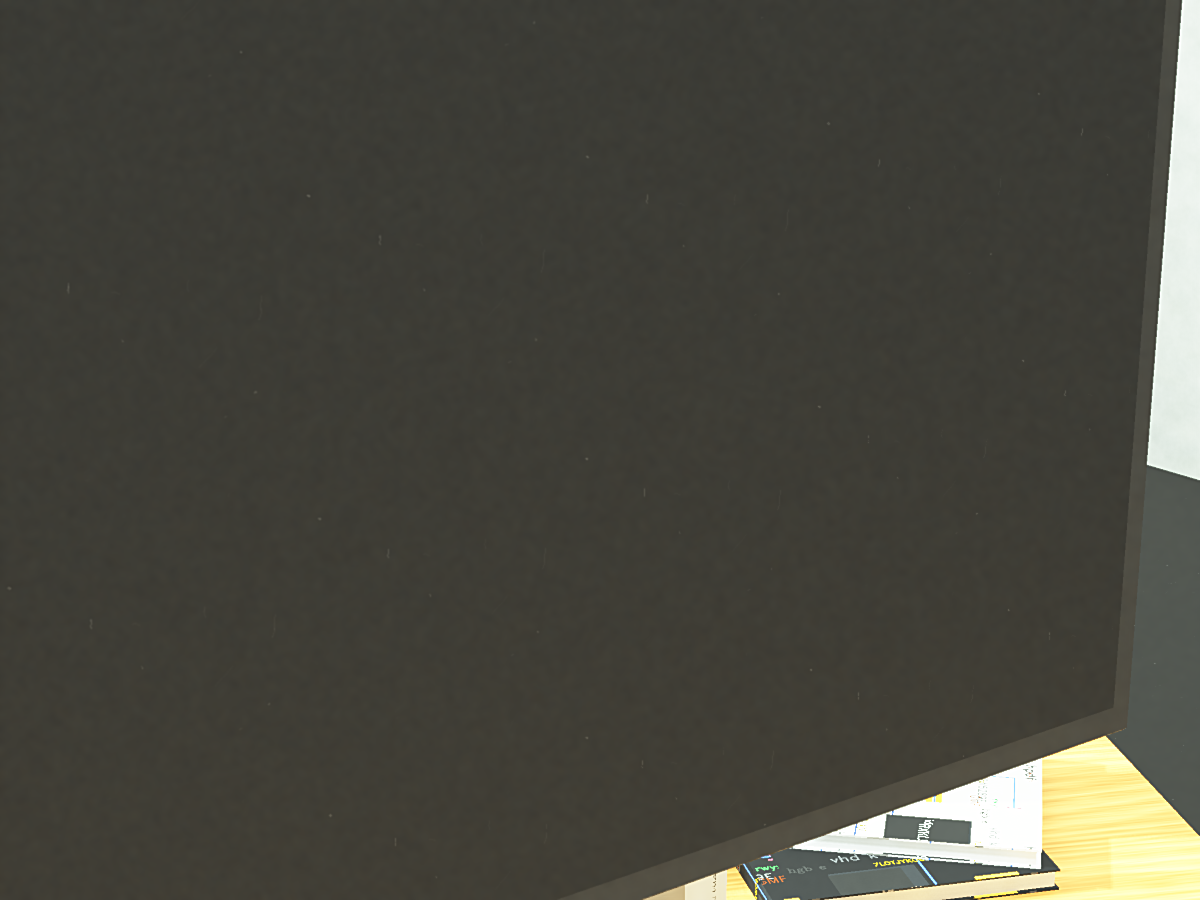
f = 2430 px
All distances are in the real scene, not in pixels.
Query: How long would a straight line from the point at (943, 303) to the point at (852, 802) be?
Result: 17.8cm
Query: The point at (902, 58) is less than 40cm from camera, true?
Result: No
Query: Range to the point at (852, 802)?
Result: 85.1cm
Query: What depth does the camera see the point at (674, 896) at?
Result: 98.9cm
